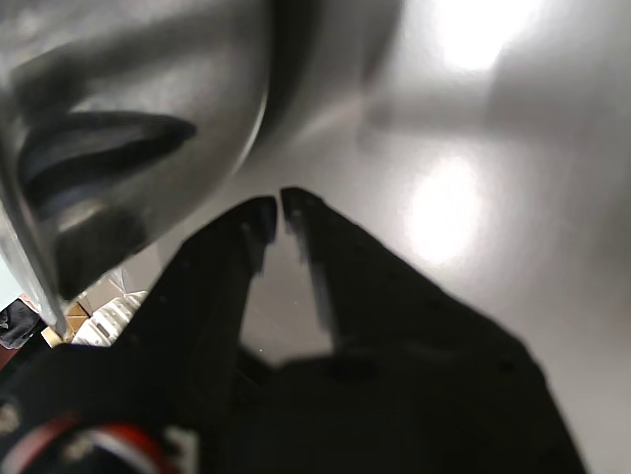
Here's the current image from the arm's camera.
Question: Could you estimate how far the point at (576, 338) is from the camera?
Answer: 12.5 centimeters

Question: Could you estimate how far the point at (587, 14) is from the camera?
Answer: 7.5 centimeters

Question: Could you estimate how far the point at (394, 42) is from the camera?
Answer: 11.4 centimeters

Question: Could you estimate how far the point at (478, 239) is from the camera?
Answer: 13.4 centimeters

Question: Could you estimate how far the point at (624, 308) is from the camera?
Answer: 10.7 centimeters

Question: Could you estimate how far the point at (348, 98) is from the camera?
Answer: 13.5 centimeters

